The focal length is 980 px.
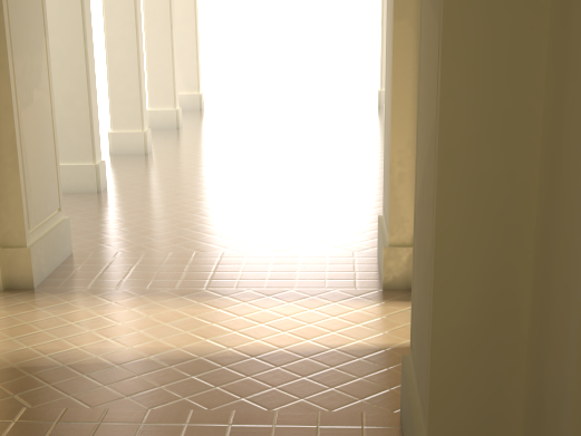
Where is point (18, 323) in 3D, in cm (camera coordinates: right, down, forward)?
(-245, 95, 866)

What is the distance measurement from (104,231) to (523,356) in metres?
8.10

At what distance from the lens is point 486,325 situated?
16.4 ft

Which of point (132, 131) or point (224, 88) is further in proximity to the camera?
point (224, 88)

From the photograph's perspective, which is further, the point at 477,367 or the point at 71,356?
the point at 71,356

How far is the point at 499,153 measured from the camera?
15.8 feet

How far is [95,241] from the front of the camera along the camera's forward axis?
38.6 feet

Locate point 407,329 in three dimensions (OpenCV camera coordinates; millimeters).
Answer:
(1006, 962, 8393)

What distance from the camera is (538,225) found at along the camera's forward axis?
15.8 feet

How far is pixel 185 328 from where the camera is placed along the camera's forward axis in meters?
8.49

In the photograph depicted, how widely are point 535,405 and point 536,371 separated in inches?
6.5

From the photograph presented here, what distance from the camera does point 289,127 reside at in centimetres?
2215

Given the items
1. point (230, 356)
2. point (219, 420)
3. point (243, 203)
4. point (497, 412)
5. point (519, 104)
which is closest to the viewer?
point (519, 104)

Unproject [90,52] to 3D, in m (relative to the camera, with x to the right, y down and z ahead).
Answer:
(-2.96, -2.42, 14.68)

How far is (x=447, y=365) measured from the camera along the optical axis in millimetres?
5058

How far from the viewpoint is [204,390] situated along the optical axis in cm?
707

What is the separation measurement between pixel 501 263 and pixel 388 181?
4.76 meters

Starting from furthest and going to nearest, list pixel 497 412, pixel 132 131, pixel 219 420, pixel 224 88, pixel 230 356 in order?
pixel 224 88 → pixel 132 131 → pixel 230 356 → pixel 219 420 → pixel 497 412

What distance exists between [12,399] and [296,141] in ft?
44.4

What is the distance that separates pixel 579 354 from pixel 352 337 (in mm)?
4312

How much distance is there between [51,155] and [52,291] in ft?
5.75

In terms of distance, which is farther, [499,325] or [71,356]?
[71,356]

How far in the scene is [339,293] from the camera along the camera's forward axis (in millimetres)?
9467
